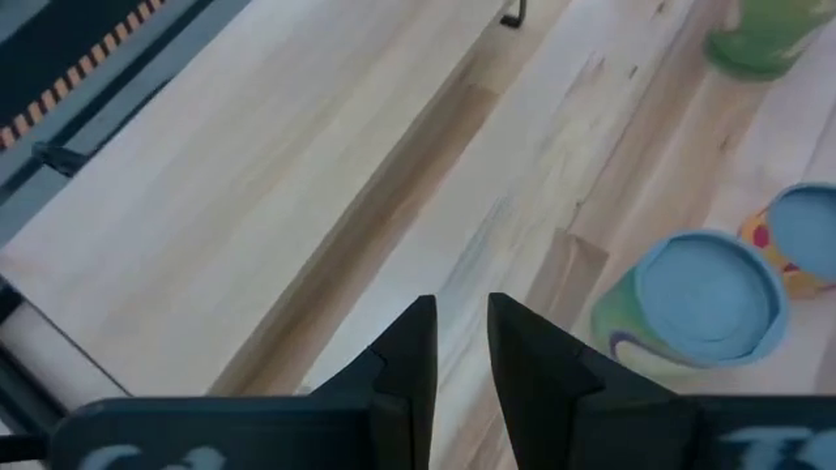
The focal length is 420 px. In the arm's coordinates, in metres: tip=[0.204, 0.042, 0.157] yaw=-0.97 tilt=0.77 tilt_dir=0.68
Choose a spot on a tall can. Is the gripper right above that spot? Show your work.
Tall can: pixel (689, 315)
Going straight down, the gripper lands at: (460, 382)
Gap right in the picture ≈ 0.109 m
Gap up in the picture ≈ 0.021 m
Picture right, in the arm's axes = (cos(yaw), sin(yaw)) = (cos(-0.97), sin(-0.97)) = (0.565, -0.825)
Picture up, in the arm's axes = (-sin(yaw), cos(yaw)) = (0.825, 0.565)
Move = gap right · picture right + gap up · picture up = 0.109 · (0.565, -0.825) + 0.021 · (0.825, 0.565) = (0.079, -0.078) m
Goal = tip + move = (0.204, 0.042) + (0.079, -0.078) = (0.283, -0.036) m
Length of the move = √(0.079² + (-0.078)²) = 0.111 m
Lined up (within 0.02 m)? 0.111 ≥ 0.02, so no
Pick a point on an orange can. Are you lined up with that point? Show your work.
Orange can: pixel (790, 230)
Going straight down, the gripper lands at: (460, 382)
Gap right in the picture ≈ 0.205 m
Gap up in the picture ≈ 0.083 m
Picture right, in the arm's axes = (cos(yaw), sin(yaw)) = (cos(-0.97), sin(-0.97)) = (0.565, -0.825)
Picture up, in the arm's axes = (-sin(yaw), cos(yaw)) = (0.825, 0.565)
Move = gap right · picture right + gap up · picture up = 0.205 · (0.565, -0.825) + 0.083 · (0.825, 0.565) = (0.184, -0.122) m
Goal = tip + move = (0.204, 0.042) + (0.184, -0.122) = (0.388, -0.080) m
Length of the move = √(0.184² + (-0.122)²) = 0.221 m
Lined up (within 0.02 m)? 0.221 ≥ 0.02, so no
